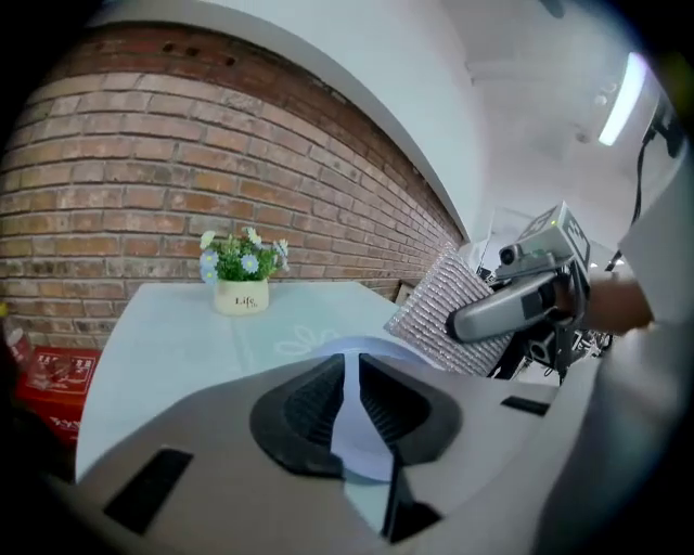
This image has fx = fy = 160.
From the viewpoint of this photo, point 203,270 is 22.7 centimeters away.
Point 378,291 appears at a camera distance of 101.7 centimeters.
The distance between the lens and point 484,341 is 10.5 centimeters.
